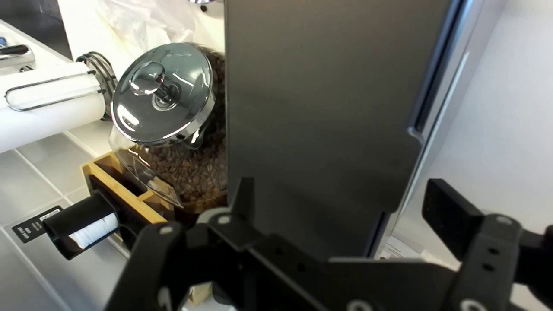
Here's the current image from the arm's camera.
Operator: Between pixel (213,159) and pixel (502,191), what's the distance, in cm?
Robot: About 33.6cm
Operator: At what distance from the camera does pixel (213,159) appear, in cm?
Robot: About 41.5cm
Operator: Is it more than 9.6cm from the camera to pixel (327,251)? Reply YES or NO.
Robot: YES
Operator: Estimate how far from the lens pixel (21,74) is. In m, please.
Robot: About 0.611m
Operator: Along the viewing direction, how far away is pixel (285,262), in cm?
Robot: About 8.6cm
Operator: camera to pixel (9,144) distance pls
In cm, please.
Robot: About 60.2cm
